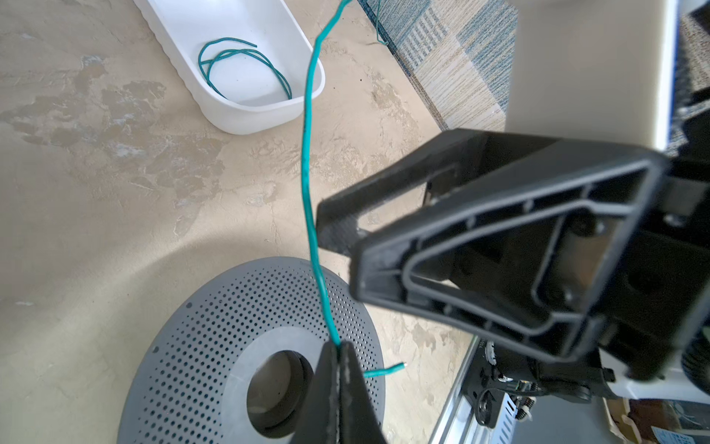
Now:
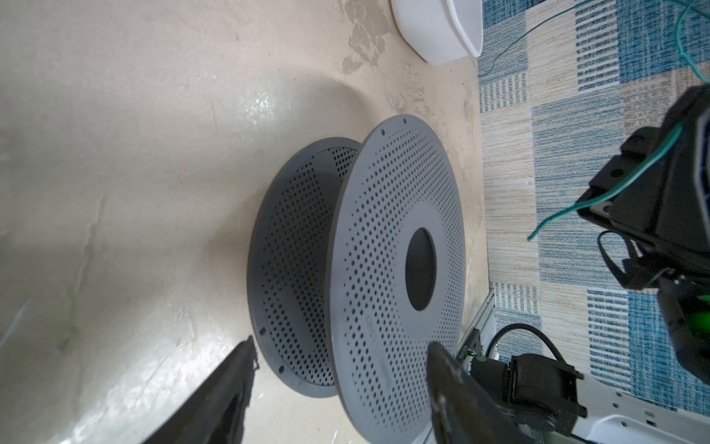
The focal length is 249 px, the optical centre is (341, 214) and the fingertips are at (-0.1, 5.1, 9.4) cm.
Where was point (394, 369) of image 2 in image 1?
out of view
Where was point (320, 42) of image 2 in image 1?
[143, 238]
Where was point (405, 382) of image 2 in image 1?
out of view
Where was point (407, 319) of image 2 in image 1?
out of view
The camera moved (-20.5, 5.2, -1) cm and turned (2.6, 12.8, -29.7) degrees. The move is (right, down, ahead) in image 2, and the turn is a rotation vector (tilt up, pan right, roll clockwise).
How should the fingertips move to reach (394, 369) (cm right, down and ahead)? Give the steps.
Same point in image 1: out of view, so can't triangulate
Depth by eye ~ 14.0 cm
Right of the camera ~ 3.0 cm
Down from the camera ~ 8.1 cm
Offset = (right, down, depth) - fingertips = (3.0, 8.1, 14.0) - (-0.1, 5.1, 9.4) = (3.1, 3.0, 4.6) cm
Is that point where the fingertips would close? no
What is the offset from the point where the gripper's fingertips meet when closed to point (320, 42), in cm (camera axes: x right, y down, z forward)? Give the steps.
Same point in image 1: (143, 238)
Lens distortion: small
With the camera's turn undone = (143, 238) rotated by (-2.6, -12.8, 29.7) degrees = (50, 114)
Shift in x = 50 - 320 = -270 px
Pixels from centre = 50 - 341 = -291 px
Depth = (focal length * move right - pixels from centre * move ahead) / shift = (249 * (-20.5) - (-291) * (-1)) / (-270) = (-5104.5 - 291) / (-270) = -5395.5 / (-270) = 20.0 cm
Right of the camera ~ -1.6 cm
Down from the camera ~ -13.0 cm
Offset = (right, down, depth) - fingertips = (-1.6, -13.0, 20.0) - (-0.1, 5.1, 9.4) = (-1.5, -18.1, 10.6) cm
Is that point where the fingertips would close? no
